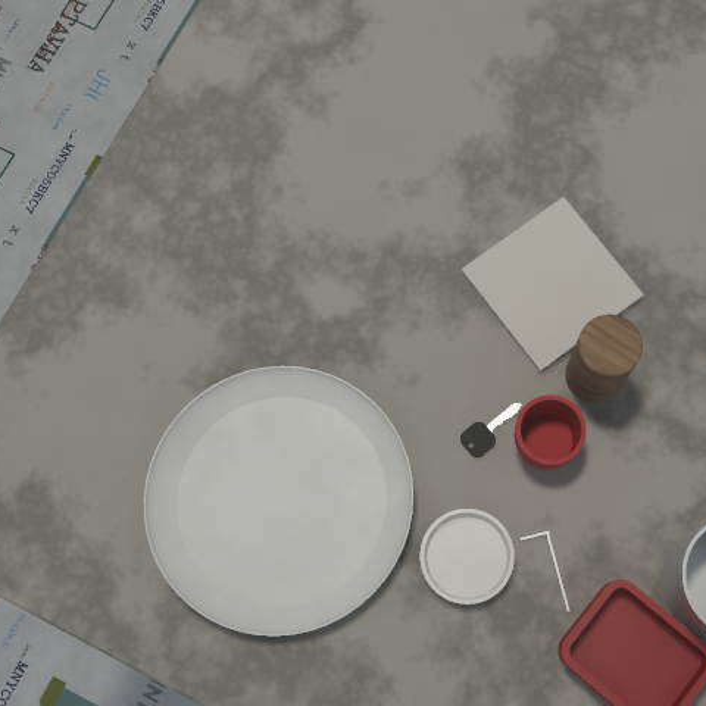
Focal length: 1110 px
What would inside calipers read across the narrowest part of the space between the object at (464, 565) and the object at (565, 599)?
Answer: ~0.9 cm
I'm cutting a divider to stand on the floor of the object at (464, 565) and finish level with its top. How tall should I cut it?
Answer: ~1.1 cm
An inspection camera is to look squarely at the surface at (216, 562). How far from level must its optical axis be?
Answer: ~90 degrees
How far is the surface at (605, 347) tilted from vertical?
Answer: ~90 degrees
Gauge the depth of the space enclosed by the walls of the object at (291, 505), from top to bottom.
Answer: ~1.5 cm
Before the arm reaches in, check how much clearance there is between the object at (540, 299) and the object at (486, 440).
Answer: ~2.7 cm
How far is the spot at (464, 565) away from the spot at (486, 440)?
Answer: ~9.0 cm
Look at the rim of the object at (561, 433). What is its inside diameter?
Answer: ~4.2 cm
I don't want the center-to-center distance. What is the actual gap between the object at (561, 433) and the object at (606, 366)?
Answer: ~1.5 cm
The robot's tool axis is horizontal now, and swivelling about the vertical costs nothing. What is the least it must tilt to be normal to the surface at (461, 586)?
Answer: ~90 degrees
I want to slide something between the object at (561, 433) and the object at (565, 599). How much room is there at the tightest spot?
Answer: ~4.2 cm
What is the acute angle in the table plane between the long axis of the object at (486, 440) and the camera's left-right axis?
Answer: ~39 degrees
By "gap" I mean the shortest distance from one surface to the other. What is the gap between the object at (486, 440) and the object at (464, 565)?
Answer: ~4.0 cm
